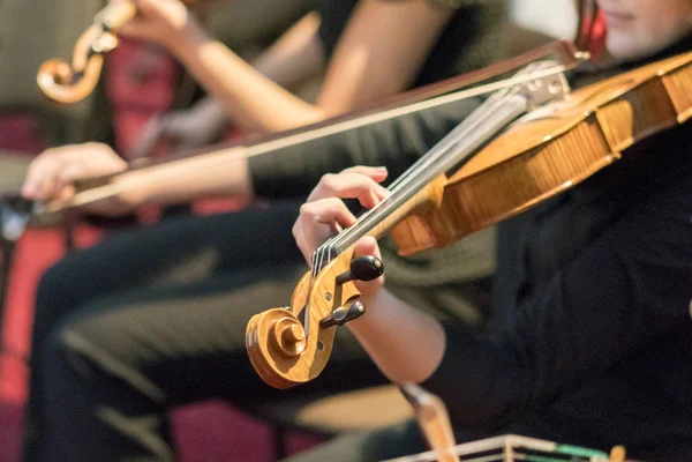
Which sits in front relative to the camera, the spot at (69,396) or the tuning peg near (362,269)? tuning peg near (362,269)
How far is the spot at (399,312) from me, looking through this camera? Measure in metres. 1.40
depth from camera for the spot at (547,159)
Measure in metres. 1.37
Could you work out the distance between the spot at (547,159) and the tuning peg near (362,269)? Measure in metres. 0.24
